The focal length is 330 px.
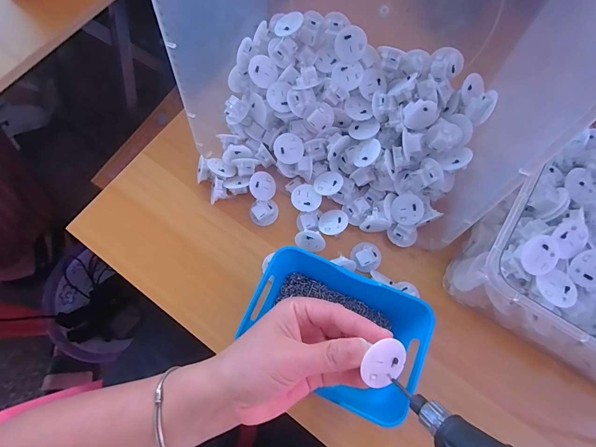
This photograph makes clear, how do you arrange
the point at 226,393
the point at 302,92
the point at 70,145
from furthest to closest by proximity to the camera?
1. the point at 70,145
2. the point at 302,92
3. the point at 226,393

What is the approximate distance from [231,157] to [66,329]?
672mm

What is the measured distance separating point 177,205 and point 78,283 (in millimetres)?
624

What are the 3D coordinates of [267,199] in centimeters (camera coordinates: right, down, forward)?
(-3.5, -2.7, 37.5)

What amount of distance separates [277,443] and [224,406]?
283 mm

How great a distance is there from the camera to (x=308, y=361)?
20.9 cm

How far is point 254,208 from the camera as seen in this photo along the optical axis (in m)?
0.368

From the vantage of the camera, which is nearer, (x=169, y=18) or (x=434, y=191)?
(x=169, y=18)

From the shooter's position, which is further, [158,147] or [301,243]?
[158,147]

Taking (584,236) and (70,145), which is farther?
(70,145)

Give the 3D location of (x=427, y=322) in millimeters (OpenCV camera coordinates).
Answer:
(112, 86, 282)

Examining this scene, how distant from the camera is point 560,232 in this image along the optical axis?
0.272 metres

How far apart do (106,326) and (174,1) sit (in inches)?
30.30

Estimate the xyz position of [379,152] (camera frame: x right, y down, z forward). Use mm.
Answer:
(85, -74, 340)

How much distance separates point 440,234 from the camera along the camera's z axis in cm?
35.7

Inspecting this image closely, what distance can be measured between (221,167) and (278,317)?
0.674ft

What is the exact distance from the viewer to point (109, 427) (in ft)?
0.751

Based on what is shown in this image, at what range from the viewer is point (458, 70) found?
34.0 cm

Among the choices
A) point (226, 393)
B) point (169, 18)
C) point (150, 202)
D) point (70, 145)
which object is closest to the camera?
point (226, 393)

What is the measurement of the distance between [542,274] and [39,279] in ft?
3.476

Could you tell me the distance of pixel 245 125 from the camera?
388 millimetres

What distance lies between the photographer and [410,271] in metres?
0.373

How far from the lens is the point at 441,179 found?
0.328 meters
